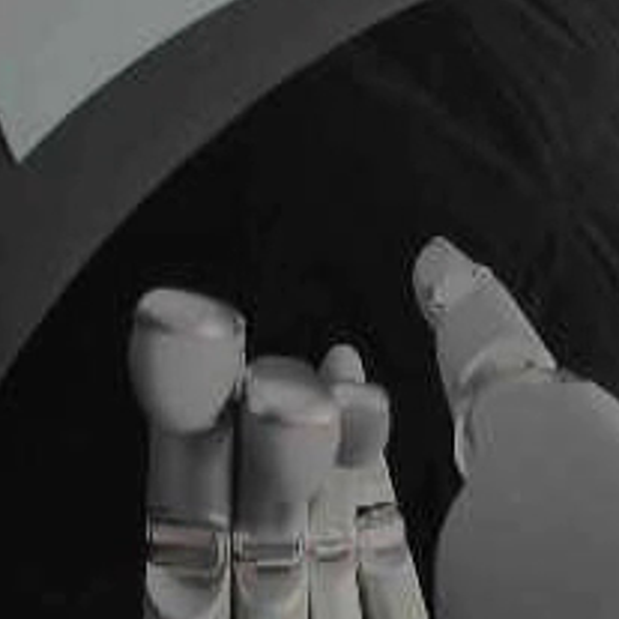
> Find the distance between the point at 276,19 and the camera. Give it in centimetres. Tell me briefly.
I'd say 30.1 centimeters.
> The point at 198,97 is how far from the camera? Give it in centimetres. Tell me briefly.
That's 29.9 centimeters.
> How far does the point at 333,25 lie from the point of view of this shot? Give it in centimetres. Tell me briefly.
Around 37.1 centimeters.
